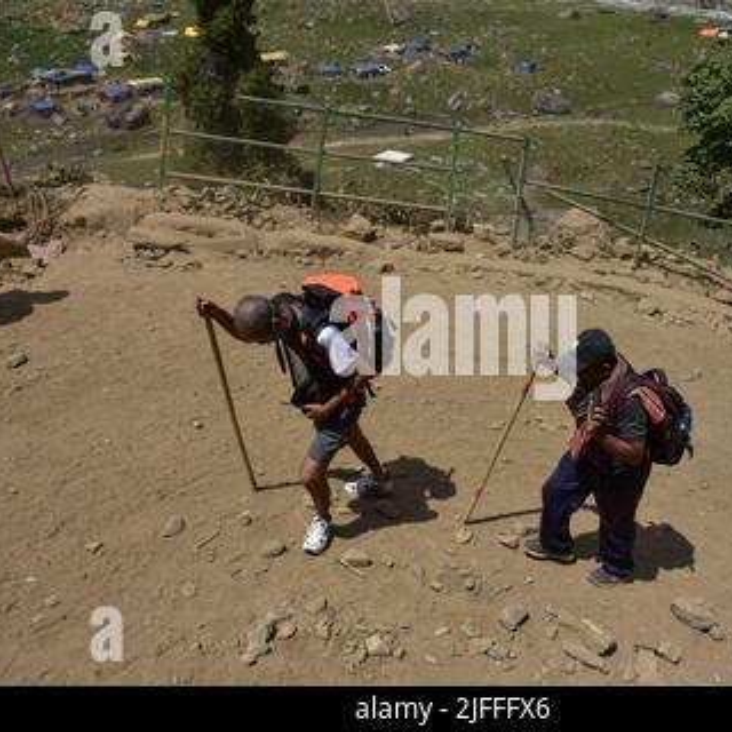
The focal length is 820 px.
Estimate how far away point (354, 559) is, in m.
4.965
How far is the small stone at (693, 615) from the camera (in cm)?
482.8
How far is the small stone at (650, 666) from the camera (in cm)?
449.8
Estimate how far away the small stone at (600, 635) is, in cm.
457.0
